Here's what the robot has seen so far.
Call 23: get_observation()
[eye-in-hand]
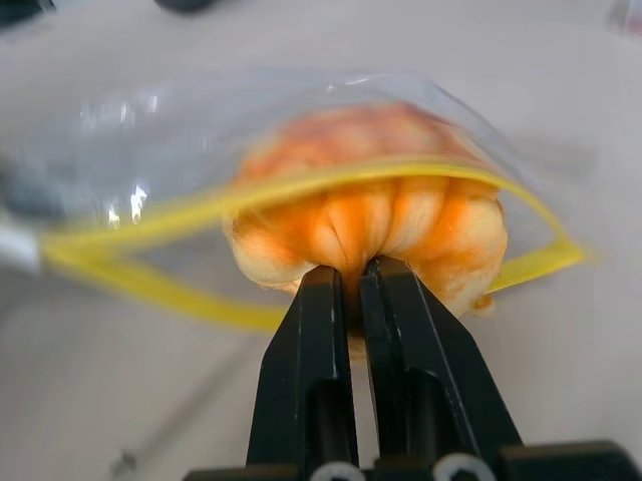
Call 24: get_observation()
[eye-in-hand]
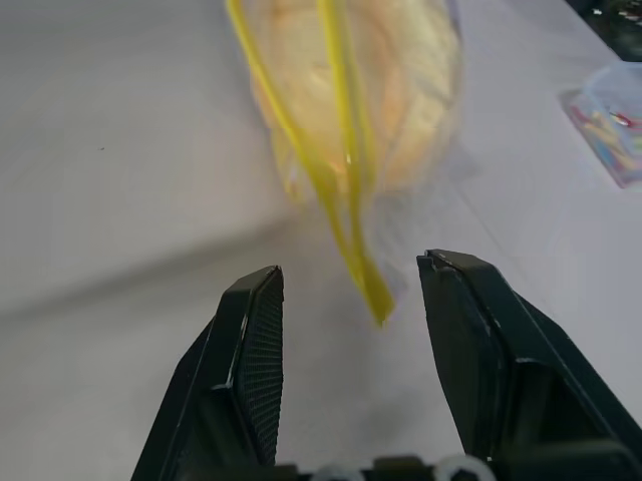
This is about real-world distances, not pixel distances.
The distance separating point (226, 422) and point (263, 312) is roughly 2.4 cm.
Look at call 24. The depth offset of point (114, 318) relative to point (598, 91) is -22.4 cm.
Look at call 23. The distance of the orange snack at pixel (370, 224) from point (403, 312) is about 2.7 cm.
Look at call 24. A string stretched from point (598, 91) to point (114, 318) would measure 42.6 cm.
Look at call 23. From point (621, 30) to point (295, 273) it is 31.9 cm.
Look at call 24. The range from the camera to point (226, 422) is 6.3 cm.
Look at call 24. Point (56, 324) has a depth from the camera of 12.5 cm.
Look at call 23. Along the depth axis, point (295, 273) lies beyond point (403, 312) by 2.8 cm.
